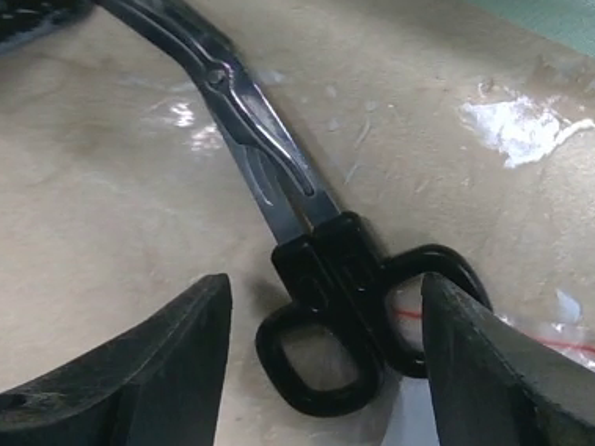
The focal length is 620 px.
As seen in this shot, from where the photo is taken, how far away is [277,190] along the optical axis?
0.16 m

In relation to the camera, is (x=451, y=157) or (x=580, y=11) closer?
(x=580, y=11)

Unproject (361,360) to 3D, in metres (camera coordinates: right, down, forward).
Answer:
(0.017, 0.036, 0.162)

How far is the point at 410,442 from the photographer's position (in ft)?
0.53

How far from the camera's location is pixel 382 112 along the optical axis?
0.15 meters

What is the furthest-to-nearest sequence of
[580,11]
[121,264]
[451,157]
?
[121,264] > [451,157] > [580,11]

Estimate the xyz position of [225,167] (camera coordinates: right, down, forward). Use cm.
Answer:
(-1.8, -1.4, 15.9)

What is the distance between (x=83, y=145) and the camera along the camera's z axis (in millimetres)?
164

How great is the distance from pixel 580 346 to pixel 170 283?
10.9cm

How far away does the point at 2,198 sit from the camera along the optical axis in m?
0.17

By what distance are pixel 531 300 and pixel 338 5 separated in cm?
8.7

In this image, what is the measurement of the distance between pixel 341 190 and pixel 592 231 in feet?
0.21

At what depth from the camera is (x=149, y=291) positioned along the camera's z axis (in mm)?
170

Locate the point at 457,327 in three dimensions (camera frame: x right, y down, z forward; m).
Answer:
(0.028, 0.018, 0.107)

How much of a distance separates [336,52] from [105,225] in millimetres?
76

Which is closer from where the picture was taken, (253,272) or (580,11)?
(580,11)

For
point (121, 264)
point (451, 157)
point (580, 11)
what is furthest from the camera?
point (121, 264)

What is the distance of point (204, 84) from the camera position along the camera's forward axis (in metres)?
0.15

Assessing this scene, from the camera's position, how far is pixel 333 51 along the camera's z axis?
148 mm

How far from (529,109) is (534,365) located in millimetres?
76

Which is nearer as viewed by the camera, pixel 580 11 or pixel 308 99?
pixel 580 11

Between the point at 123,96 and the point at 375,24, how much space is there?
66 millimetres

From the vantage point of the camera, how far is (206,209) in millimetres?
162
